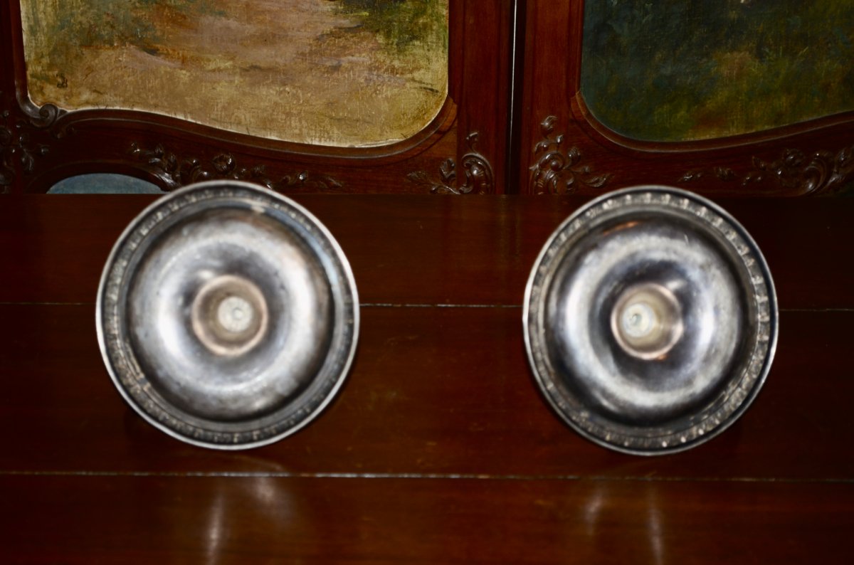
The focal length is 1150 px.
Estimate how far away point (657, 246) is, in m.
1.045
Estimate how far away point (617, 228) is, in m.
1.044
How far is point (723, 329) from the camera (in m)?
1.037
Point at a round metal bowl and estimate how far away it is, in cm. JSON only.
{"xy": [649, 319], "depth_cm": 105.1}
